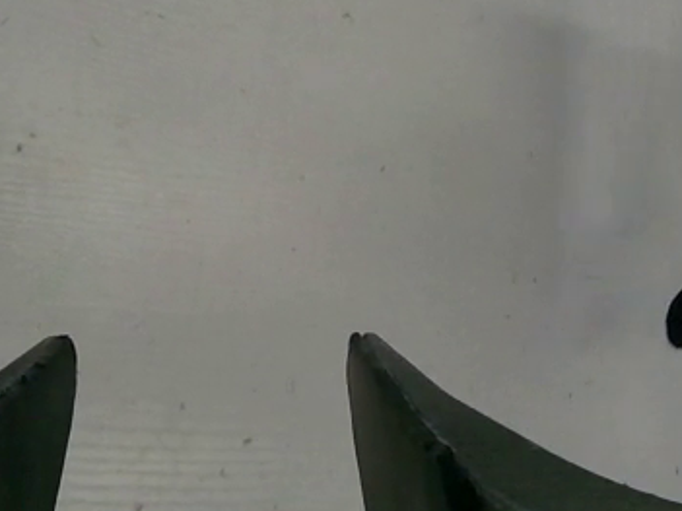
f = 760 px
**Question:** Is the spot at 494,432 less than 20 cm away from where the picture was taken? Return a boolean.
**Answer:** True

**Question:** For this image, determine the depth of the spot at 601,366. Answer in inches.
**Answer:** 17 in

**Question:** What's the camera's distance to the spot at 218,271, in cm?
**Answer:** 30 cm

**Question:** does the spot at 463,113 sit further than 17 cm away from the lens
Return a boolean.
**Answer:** True

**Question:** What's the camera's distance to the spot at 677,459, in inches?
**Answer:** 19 in

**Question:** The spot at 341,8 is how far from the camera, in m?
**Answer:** 0.33 m

